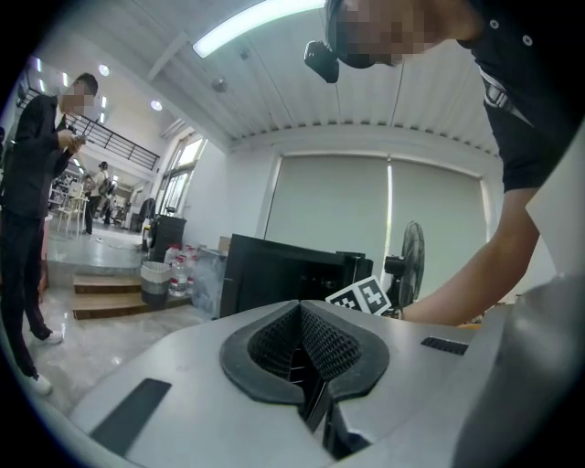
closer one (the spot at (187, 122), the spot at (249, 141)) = spot at (187, 122)
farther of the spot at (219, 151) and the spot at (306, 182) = spot at (219, 151)
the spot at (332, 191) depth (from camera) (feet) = 6
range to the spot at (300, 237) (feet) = 6
